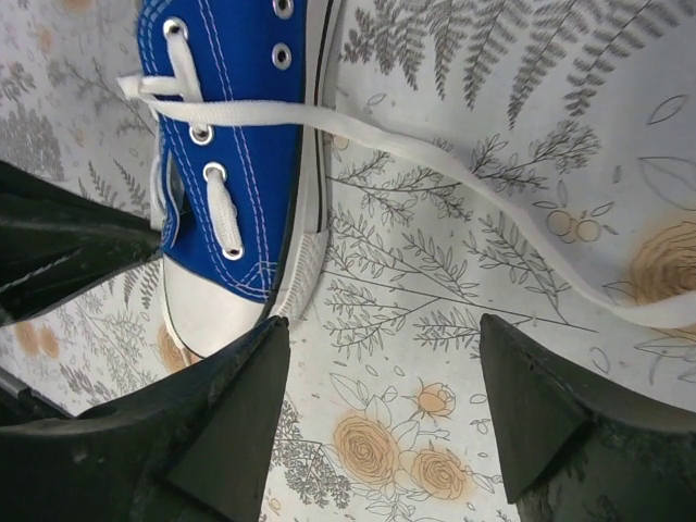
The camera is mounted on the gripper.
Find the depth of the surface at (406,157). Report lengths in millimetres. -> About 192 millimetres
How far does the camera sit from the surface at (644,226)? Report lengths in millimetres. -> About 154 millimetres
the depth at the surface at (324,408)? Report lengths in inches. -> About 10 inches
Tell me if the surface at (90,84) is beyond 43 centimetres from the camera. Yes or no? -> No
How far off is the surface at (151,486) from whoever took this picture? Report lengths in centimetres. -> About 7 centimetres
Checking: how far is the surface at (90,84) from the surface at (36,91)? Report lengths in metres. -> About 0.07 metres
